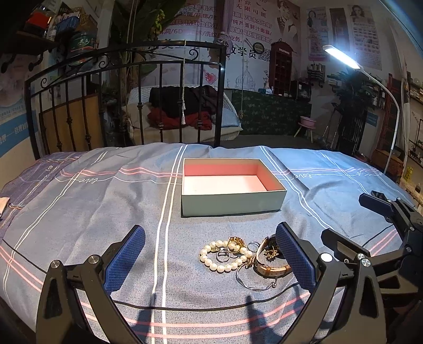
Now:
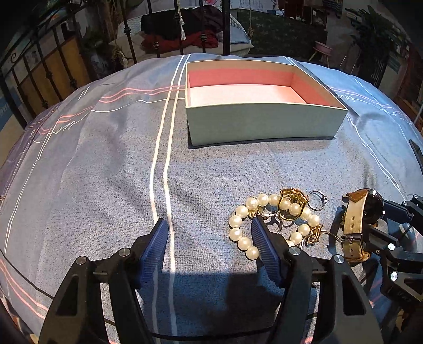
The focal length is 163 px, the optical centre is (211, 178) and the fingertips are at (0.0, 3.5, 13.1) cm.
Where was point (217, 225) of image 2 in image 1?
[193, 254]
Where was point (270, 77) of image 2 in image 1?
[241, 170]
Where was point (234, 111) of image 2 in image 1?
[210, 198]
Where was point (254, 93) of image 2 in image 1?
[228, 184]
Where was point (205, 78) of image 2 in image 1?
[195, 170]
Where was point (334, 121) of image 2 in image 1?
[276, 199]
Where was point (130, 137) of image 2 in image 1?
[146, 205]
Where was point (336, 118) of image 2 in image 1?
[278, 198]
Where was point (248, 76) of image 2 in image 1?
[225, 169]
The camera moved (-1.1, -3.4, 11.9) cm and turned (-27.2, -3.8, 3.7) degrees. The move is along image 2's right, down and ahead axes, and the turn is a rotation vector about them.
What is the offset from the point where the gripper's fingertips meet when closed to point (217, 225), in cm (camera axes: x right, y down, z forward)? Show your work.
In image 1: (193, 254)
Lens distortion: too large to triangulate
Depth by eye ~ 11.5 cm
Right of the camera = (x - centre x) * depth / focal length = (217 - 211) * 11.5 / 163 = 0.4 cm
Down from the camera = (y - centre y) * depth / focal length = (225 - 178) * 11.5 / 163 = 3.3 cm
Offset = (right, down, depth) - fingertips = (0.4, 3.3, 11.5) - (0.0, 3.5, 13.1) = (0.4, -0.2, -1.6) cm
If I closed now, would that point be between the fingertips? yes
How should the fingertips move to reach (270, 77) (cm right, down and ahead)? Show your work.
In image 1: (241, 170)
Lens distortion: too large to triangulate
Depth by eye ~ 24.0 cm
Right of the camera ~ 10.6 cm
Down from the camera ~ -18.2 cm
Offset = (right, down, depth) - fingertips = (10.6, -18.2, 24.0) - (0.0, 3.5, 13.1) = (10.6, -21.7, 10.9) cm
If I closed now, would that point be between the fingertips? no
